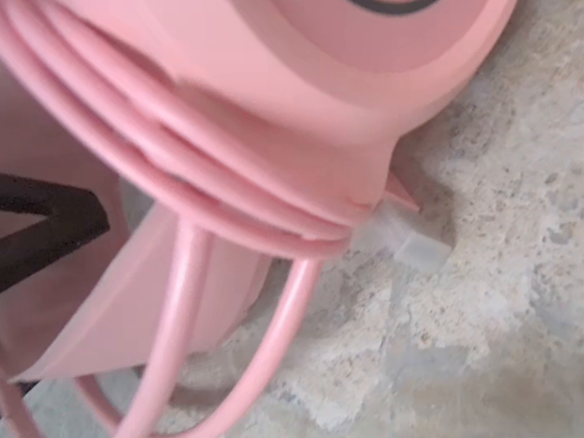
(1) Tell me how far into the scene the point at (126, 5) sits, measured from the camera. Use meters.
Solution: 0.089
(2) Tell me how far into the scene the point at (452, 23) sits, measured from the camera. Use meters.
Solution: 0.104
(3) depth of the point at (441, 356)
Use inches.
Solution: 4.8
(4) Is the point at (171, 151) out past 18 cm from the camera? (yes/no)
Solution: No
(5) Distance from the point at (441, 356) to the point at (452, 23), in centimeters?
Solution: 6.8
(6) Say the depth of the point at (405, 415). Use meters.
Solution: 0.127
